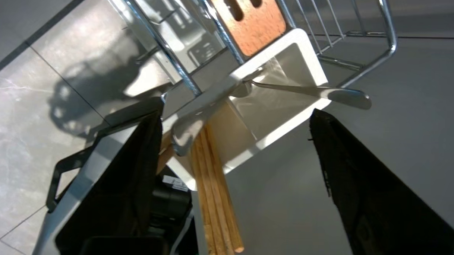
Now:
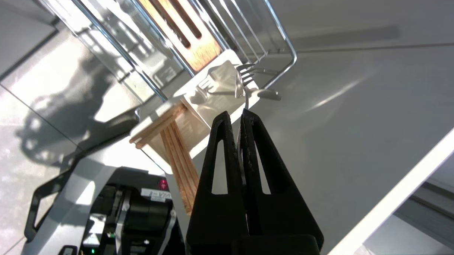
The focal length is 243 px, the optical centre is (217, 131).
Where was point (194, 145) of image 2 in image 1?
[230, 157]
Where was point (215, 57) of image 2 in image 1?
[278, 37]
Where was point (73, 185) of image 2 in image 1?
[93, 163]
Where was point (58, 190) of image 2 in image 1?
[80, 166]
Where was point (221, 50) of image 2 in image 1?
[288, 28]
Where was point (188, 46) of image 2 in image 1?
[239, 17]
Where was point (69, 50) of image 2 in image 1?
[101, 15]
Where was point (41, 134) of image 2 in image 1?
[69, 103]
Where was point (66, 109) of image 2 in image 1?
[95, 80]
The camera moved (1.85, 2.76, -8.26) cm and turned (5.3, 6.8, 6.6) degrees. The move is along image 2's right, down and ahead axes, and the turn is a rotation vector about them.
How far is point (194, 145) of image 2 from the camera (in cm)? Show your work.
Match in image 1: (230, 157)
Lens distortion: small
With the camera's turn undone = (230, 157) rotated by (-5.3, -6.8, -6.6) degrees = (205, 180)
Disparity in y = 180 - 145 = 35 px
Pixels from centre = 180 - 131 = 49 px
Depth = (focal length * move down - pixels from centre * move ahead) / disparity = (243 * 2.76 - 49 * (-8.26)) / 35 = (670.68 - (-404.74)) / 35 = 1075.42 / 35 = 30.7 cm
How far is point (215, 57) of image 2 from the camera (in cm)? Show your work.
Match in image 1: (278, 37)
Lens distortion: small
With the camera's turn undone = (278, 37) rotated by (-5.3, -6.8, -6.6) degrees = (237, 59)
Disparity in x = 237 - 215 = 22 px
Pixels from centre = 237 - 217 = 20 px
Depth = (focal length * move right - pixels from centre * move ahead) / disparity = (243 * 1.85 - 20 * (-8.26)) / 22 = (449.55 - (-165.2)) / 22 = 614.75 / 22 = 27.9 cm
